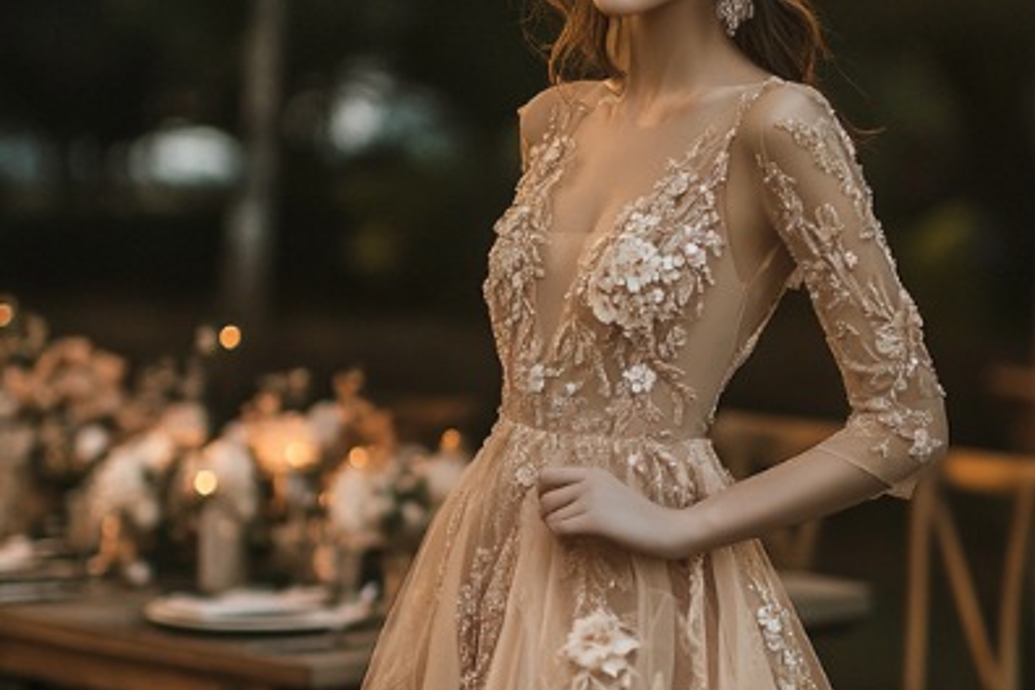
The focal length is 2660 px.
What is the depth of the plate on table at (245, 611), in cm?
441.0
